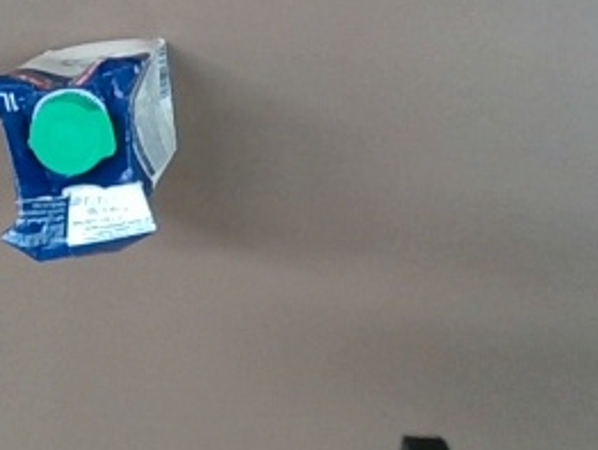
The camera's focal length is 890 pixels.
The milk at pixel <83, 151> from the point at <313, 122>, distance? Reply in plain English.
I'd say 22.7 cm.
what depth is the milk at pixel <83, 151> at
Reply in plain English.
Its depth is about 34.2 cm.
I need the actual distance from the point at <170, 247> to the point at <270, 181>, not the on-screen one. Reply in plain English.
My estimate is 7.6 cm.
